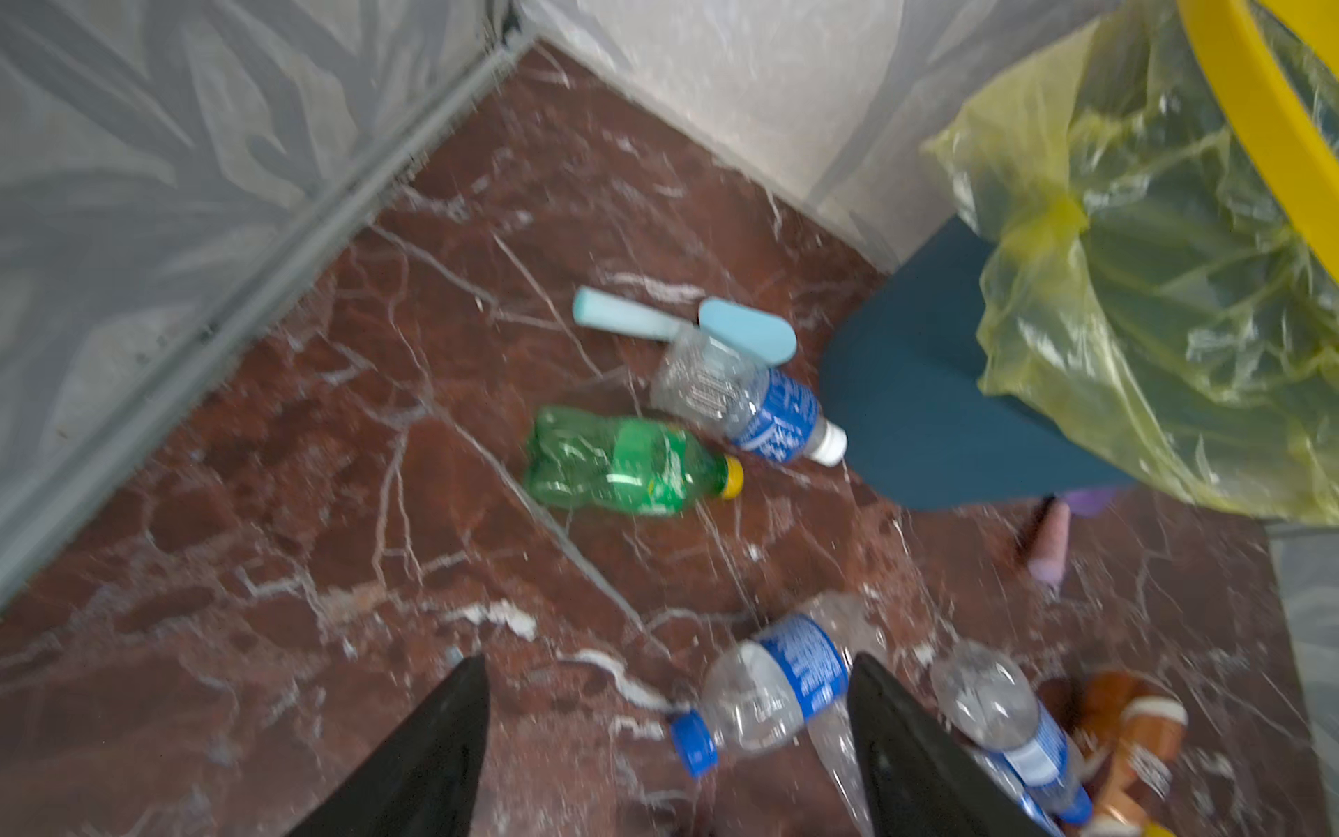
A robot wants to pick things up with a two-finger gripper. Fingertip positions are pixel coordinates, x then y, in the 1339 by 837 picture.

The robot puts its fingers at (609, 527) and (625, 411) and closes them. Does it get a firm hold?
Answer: Yes

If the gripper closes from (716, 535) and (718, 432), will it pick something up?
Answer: No

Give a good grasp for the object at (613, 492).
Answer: [[617, 536], [636, 409]]

